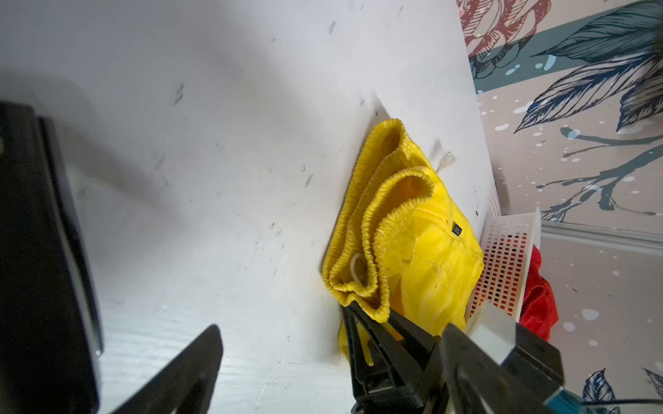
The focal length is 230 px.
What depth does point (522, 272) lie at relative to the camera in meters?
0.504

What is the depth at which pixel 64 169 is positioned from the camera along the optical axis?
0.097m

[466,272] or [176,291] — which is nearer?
[176,291]

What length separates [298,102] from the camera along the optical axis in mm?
174

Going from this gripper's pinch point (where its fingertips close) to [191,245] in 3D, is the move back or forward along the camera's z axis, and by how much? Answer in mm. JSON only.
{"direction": "forward", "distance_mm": 40}

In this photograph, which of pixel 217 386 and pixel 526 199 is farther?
pixel 526 199

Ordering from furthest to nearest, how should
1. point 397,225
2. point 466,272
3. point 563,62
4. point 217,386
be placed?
point 563,62
point 466,272
point 397,225
point 217,386

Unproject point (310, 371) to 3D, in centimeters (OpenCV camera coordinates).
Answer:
(-1.8, 14.7, 21.6)

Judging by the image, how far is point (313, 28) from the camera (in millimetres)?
175

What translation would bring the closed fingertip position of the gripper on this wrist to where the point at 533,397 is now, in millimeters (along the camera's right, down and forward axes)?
(54, -3, -33)

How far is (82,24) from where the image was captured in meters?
0.096

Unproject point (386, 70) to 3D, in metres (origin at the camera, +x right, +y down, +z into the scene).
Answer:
(0.060, -0.130, 0.246)

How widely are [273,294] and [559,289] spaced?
0.934 metres

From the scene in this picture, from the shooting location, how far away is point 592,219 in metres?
0.692

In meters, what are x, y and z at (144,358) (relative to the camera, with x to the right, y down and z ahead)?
(-0.100, 0.078, 0.124)

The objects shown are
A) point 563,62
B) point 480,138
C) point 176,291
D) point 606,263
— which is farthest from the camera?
point 606,263

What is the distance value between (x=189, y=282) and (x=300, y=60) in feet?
0.515

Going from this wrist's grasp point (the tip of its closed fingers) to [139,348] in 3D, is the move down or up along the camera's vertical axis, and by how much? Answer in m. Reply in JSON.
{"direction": "down", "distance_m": 0.021}

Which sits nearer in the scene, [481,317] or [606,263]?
[481,317]

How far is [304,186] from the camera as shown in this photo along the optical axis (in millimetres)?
186

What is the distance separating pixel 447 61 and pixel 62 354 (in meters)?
0.448

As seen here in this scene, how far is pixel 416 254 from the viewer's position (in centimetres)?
24.6

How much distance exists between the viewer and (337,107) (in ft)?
0.658

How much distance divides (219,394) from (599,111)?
72.4 centimetres

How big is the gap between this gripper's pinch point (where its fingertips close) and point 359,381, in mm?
144

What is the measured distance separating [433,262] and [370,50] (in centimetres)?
21.5

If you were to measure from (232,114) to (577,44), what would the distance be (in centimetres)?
55.3
